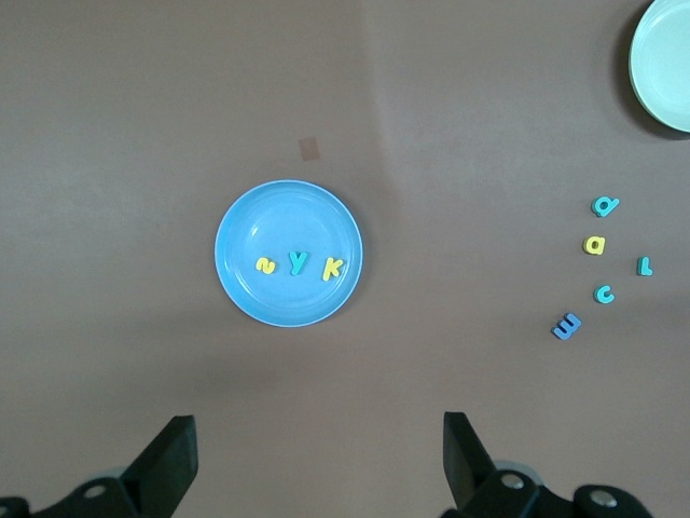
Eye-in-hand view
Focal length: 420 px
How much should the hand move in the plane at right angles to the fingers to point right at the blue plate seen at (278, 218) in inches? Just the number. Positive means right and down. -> -3.4, -3.5
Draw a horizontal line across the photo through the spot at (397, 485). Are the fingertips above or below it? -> above
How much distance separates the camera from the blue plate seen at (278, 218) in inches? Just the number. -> 22.6
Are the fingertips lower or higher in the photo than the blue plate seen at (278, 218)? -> lower
